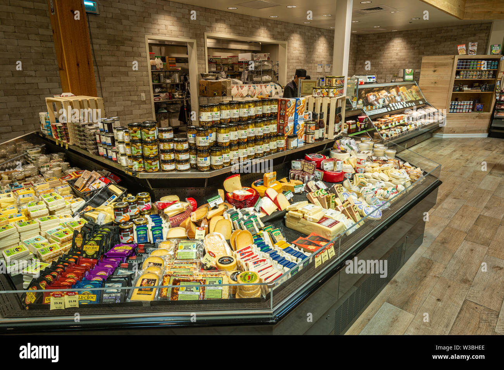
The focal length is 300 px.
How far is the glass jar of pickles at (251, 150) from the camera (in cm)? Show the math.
Endpoints: (250, 140), (251, 158)
True size ~ 16.7 cm
Size in the image = sqrt((251 - 250)**2 + (158 - 140)**2) = 18 px
Depth = focal length * true size / size in the image = 300 * 16.7 / 18 = 278.3 cm
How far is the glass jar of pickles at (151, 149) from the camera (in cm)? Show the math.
Endpoints: (150, 141), (150, 157)
True size ~ 12.4 cm
Size in the image = 157 - 141 = 16 px
Depth = focal length * true size / size in the image = 300 * 12.4 / 16 = 232.5 cm
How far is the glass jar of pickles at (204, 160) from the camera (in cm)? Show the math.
Endpoints: (203, 150), (203, 171)
True size ~ 16.7 cm
Size in the image = 171 - 150 = 21 px
Depth = focal length * true size / size in the image = 300 * 16.7 / 21 = 238.6 cm
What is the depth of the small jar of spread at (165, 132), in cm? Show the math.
Endpoints: (157, 133), (173, 133)
True size ~ 12.1 cm
Size in the image = 173 - 157 = 16 px
Depth = focal length * true size / size in the image = 300 * 12.1 / 16 = 226.9 cm
